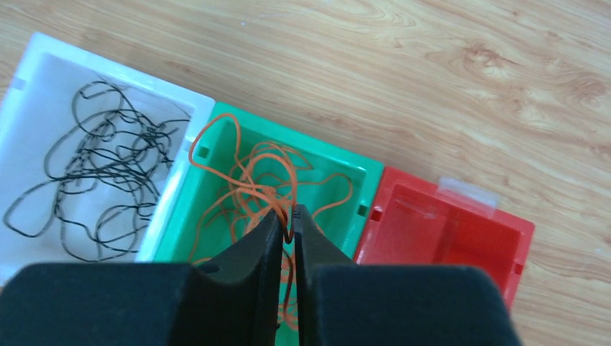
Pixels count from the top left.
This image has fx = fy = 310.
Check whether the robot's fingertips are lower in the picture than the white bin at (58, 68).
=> Yes.
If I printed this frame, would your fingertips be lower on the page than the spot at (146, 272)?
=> No.
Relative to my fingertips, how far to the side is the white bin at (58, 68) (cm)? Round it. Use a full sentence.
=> I need to move sideways to line up with the white bin at (58, 68), and the move is 16 cm to the left.
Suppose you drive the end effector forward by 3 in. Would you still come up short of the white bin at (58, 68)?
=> yes
